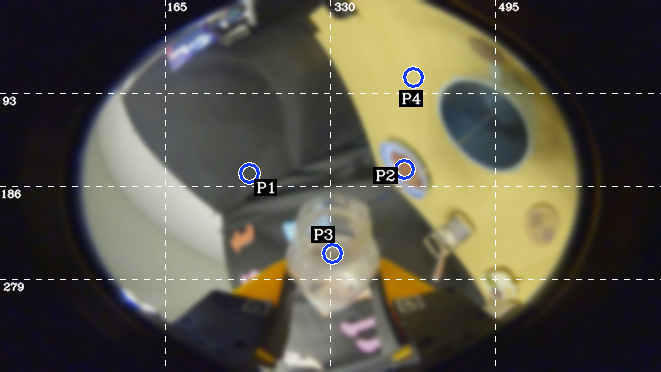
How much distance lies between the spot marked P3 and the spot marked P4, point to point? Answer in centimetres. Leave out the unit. 32.9
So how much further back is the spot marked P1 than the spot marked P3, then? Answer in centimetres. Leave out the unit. 107.3
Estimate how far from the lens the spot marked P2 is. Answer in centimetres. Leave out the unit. 47.7
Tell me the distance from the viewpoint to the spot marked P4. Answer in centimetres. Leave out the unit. 20.7
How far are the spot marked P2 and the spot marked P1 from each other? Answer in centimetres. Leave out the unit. 109.3
